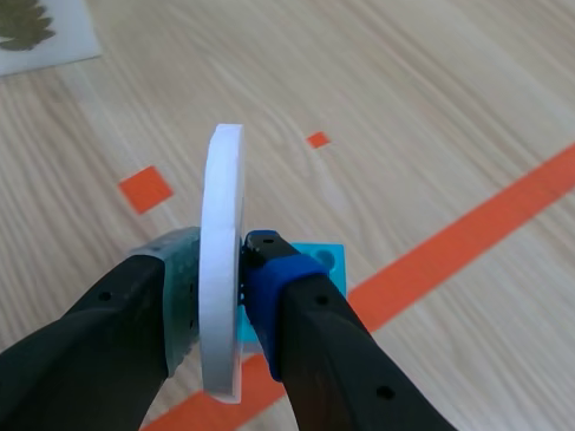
What's the camera's distance to the spot at (541, 27) (cm)?
Somewhere near 31.4 centimetres.
Find the fern-leaf card and give the pixel. It may not be in the frame, in which case answer 'NOT_FOUND'.
(17, 5)
